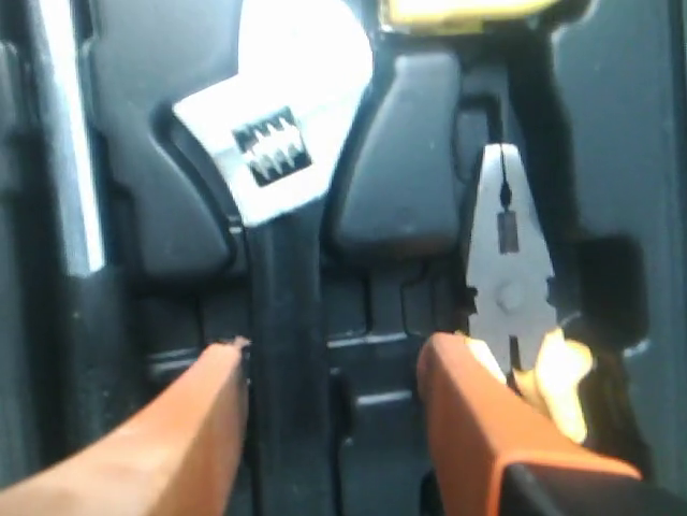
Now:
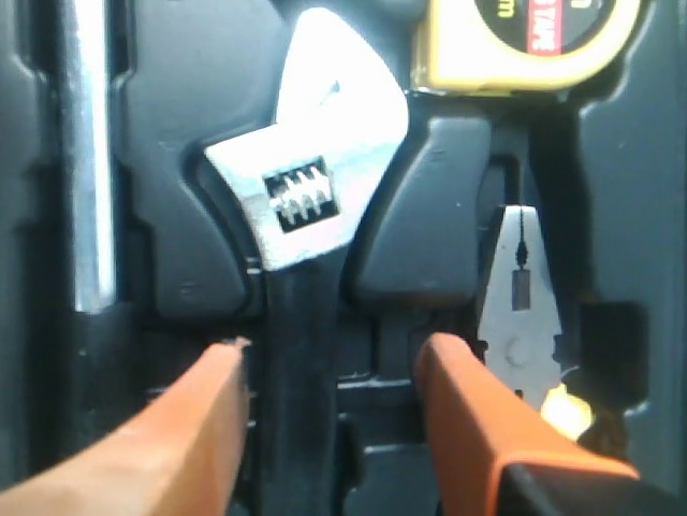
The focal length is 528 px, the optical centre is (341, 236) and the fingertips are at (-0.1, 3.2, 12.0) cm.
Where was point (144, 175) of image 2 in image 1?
[118, 139]
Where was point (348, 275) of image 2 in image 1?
[327, 227]
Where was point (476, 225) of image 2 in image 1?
[452, 166]
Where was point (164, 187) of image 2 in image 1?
[139, 149]
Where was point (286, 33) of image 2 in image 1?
out of view
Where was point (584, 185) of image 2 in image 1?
[562, 115]
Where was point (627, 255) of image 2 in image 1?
[613, 186]
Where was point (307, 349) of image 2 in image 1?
[293, 304]
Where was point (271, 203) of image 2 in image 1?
[243, 158]
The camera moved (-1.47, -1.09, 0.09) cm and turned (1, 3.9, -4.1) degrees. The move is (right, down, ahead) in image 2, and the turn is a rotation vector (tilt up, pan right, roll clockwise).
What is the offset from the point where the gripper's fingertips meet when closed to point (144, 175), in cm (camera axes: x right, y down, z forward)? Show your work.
Match in image 1: (118, 139)
Lens distortion: small
With the camera's turn undone = (118, 139) rotated by (-1, -3.9, 4.1) degrees = (83, 128)
Parallax in x = 83 - 144 = -61 px
Pixels from centre = 83 - 341 = -258 px
Depth = (focal length * move right - pixels from centre * move ahead) / parallax = (528 * (-1.47) - (-258) * 0.09) / (-61) = (-776.16 - (-23.22)) / (-61) = -752.94 / (-61) = 12.3 cm
Right of the camera = (x - centre x) * depth / focal length = (144 - 341) * 12.3 / 528 = -4.6 cm
Down from the camera = (y - centre y) * depth / focal length = (175 - 236) * 12.3 / 528 = -1.4 cm
Offset = (right, down, depth) - fingertips = (-4.6, -1.4, 12.3) - (-0.1, 3.2, 12.0) = (-4.5, -4.6, 0.3) cm
Between the fingers? no
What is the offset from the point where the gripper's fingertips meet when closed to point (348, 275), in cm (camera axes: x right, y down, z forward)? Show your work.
Match in image 1: (327, 227)
Lens distortion: small
With the camera's turn undone = (327, 227) rotated by (-1, -3.9, 4.1) degrees = (291, 234)
Parallax in x = 291 - 348 = -57 px
Pixels from centre = 291 - 341 = -50 px
Depth = (focal length * move right - pixels from centre * move ahead) / parallax = (528 * (-1.47) - (-50) * 0.09) / (-57) = (-776.16 - (-4.5)) / (-57) = -771.66 / (-57) = 13.5 cm
Right of the camera = (x - centre x) * depth / focal length = (348 - 341) * 13.5 / 528 = 0.2 cm
Down from the camera = (y - centre y) * depth / focal length = (275 - 236) * 13.5 / 528 = 1.0 cm
Offset = (right, down, depth) - fingertips = (0.2, 1.0, 13.5) - (-0.1, 3.2, 12.0) = (0.3, -2.2, 1.5) cm
Between the fingers? no
